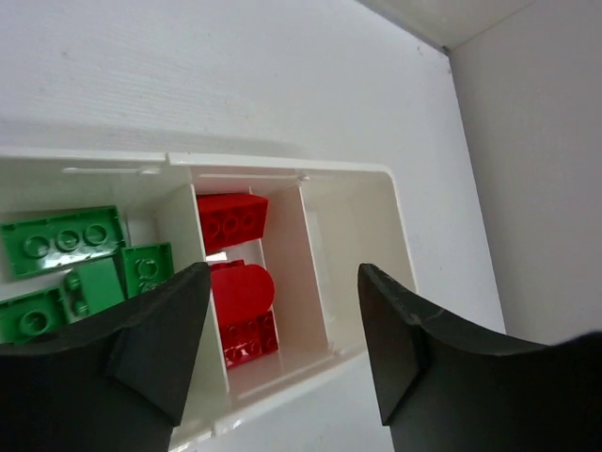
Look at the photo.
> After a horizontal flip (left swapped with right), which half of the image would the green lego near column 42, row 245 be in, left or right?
Right
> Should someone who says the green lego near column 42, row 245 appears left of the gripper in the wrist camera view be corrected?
No
